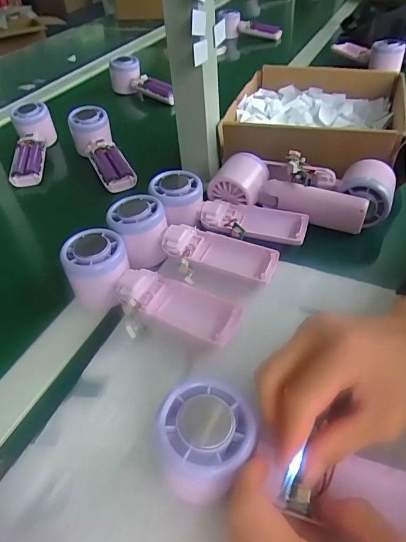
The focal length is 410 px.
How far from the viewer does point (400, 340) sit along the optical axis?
0.740 ft

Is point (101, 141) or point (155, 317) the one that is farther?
point (101, 141)

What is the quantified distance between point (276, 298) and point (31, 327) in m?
0.643

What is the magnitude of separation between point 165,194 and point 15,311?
55.3 cm

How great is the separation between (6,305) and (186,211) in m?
0.552

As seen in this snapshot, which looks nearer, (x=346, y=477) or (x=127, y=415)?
(x=346, y=477)

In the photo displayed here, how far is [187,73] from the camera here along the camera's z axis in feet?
1.401

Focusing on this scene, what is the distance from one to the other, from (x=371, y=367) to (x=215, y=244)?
209 mm

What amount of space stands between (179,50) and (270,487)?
40.1 cm

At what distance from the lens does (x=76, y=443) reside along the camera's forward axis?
0.274 metres

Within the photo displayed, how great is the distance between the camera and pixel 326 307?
1.130 feet

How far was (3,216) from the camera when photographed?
2.475ft

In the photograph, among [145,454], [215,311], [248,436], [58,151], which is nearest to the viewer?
[248,436]

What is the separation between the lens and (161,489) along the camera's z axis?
253 mm

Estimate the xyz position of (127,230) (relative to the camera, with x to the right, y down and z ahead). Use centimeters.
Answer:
(-6.9, -3.7, 37.2)

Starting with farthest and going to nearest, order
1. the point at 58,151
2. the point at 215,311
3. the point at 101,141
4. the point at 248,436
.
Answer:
the point at 58,151 > the point at 101,141 > the point at 215,311 > the point at 248,436

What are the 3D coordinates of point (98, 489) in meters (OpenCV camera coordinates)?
(-0.066, 0.137, 0.254)

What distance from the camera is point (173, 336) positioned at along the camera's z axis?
1.059ft

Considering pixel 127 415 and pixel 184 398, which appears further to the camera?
pixel 127 415

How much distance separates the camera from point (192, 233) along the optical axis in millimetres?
396

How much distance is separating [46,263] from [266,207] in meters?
0.546

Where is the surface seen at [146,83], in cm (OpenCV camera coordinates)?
(-10.2, -33.9, 73.2)

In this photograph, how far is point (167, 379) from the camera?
0.309 m
